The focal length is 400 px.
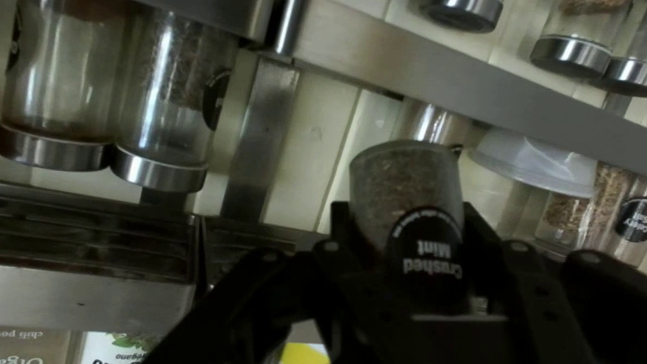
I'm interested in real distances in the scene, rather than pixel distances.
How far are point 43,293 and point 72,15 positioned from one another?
0.360 feet

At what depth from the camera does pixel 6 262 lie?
5.80 inches

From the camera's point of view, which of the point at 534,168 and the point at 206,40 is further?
the point at 534,168

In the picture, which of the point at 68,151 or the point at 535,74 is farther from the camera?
the point at 535,74

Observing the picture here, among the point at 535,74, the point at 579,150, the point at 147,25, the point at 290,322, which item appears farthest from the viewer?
the point at 535,74

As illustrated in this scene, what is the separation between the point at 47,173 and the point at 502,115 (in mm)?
231

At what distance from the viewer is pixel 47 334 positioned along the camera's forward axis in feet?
0.60

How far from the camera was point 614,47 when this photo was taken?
0.834 ft

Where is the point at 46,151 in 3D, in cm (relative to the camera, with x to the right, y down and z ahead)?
(-11.3, -1.2, 16.5)

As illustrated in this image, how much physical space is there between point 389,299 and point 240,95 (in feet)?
0.55

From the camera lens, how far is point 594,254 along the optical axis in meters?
0.12

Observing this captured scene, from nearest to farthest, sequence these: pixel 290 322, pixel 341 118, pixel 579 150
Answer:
1. pixel 290 322
2. pixel 579 150
3. pixel 341 118

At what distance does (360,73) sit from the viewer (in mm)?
160

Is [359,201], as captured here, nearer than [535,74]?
Yes

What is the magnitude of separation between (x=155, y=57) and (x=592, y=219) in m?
0.27

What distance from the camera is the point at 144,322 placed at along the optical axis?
162mm

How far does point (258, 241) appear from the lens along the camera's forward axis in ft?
0.80

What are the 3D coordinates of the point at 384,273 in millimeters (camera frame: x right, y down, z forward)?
(21, 31, 136)

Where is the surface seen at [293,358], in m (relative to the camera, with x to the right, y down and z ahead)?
(-0.017, 0.099, 0.225)

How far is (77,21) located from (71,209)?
101mm

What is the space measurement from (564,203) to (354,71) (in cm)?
18.4

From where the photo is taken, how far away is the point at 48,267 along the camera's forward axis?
0.15 metres

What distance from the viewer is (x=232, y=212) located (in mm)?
247
